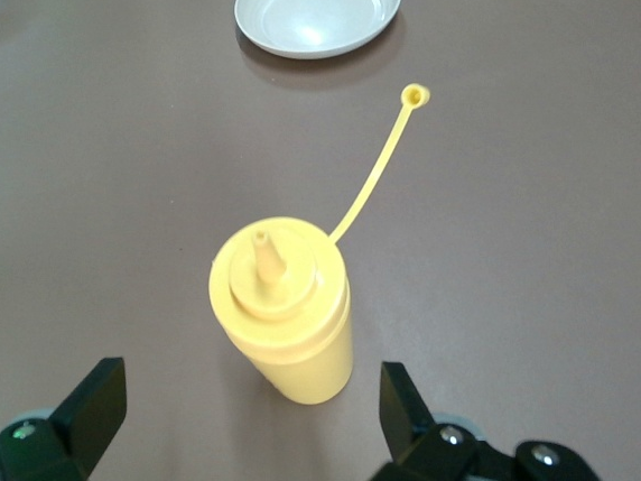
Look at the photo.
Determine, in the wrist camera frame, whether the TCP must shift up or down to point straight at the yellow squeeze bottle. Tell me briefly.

It has to go up to point at the yellow squeeze bottle.

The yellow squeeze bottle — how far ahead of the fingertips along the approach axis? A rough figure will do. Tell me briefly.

Around 1 cm forward.

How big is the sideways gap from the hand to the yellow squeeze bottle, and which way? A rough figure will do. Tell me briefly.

Estimate: 1 cm right.

